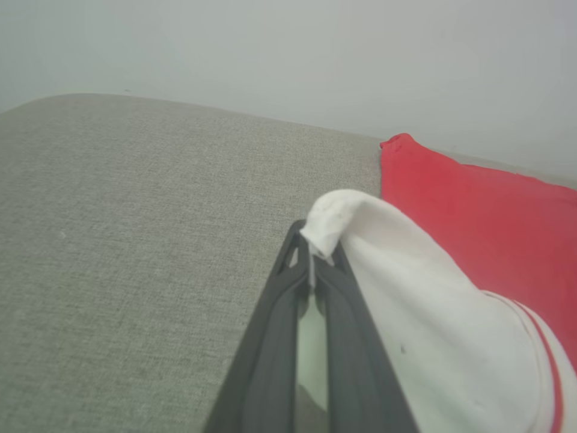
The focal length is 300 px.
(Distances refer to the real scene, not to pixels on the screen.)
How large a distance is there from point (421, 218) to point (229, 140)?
0.685 feet

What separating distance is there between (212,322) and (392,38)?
0.497 metres

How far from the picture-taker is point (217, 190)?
24.5 centimetres

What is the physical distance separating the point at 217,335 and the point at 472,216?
0.771ft

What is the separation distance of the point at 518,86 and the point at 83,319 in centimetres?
66.5

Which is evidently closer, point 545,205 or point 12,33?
point 545,205

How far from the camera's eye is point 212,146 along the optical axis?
0.301m

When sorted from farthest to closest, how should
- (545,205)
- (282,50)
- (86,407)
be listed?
(282,50) > (545,205) > (86,407)

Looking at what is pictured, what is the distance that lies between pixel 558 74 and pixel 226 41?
1.903 feet

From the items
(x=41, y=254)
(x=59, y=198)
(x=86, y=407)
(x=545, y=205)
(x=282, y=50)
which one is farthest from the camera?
(x=282, y=50)

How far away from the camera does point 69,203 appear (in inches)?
8.59

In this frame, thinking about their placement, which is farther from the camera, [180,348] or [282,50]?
[282,50]

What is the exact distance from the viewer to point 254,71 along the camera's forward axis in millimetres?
512

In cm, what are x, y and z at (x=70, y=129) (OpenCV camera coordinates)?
(-21.3, -8.5, 30.1)

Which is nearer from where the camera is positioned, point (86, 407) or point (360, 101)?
point (86, 407)

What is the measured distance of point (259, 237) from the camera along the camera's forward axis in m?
0.209

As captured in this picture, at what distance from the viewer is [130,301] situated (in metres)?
0.168

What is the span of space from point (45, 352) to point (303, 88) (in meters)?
0.496

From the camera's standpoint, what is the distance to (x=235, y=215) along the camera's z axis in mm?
225

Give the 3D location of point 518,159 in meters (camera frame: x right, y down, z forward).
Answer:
(0.478, -0.119, 0.553)

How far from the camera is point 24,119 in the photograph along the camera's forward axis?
313mm

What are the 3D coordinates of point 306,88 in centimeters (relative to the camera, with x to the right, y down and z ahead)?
(3.2, -23.0, 52.0)

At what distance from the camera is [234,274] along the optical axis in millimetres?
186
